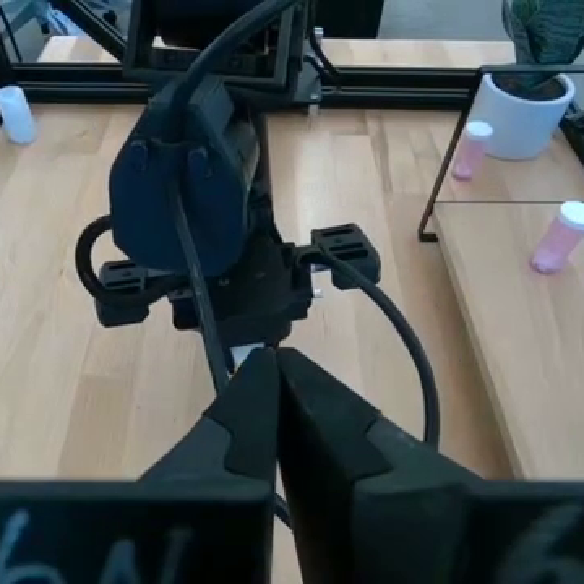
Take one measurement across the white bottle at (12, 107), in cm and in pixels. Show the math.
Physical size ≈ 7.1 cm
Edge pixels: (4, 86), (27, 143)
Size in pixels = sqrt((27 - 4)^2 + (143 - 86)^2) = 61 px
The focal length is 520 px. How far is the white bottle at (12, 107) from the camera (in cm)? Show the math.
Depth = focal length * physical size / size in pixels = 520 * 7.1 / 61 = 60.5 cm
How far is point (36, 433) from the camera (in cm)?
41.0
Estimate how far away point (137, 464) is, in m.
0.39
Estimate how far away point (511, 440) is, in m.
0.35
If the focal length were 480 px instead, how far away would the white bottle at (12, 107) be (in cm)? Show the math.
Depth = focal length * physical size / size in pixels = 480 * 7.1 / 61 = 55.9 cm
